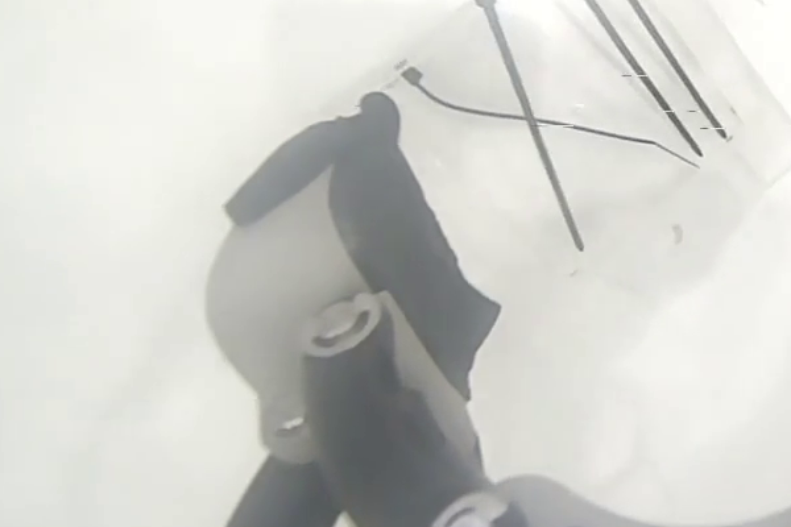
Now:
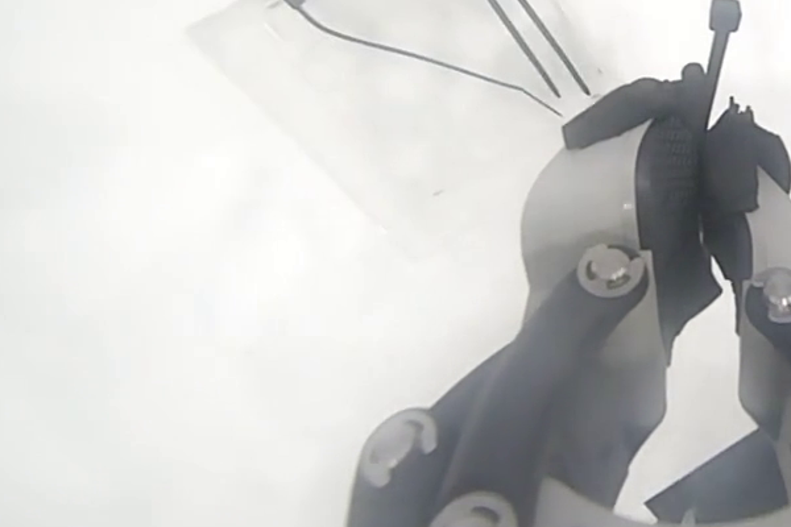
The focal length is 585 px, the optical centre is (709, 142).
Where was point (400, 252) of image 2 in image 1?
hidden
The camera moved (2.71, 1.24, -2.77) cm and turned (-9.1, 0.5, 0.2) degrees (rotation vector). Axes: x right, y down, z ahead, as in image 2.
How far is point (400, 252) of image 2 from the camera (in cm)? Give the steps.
Same point in image 1: hidden, so can't triangulate
Depth by eye ≈ 23.7 cm
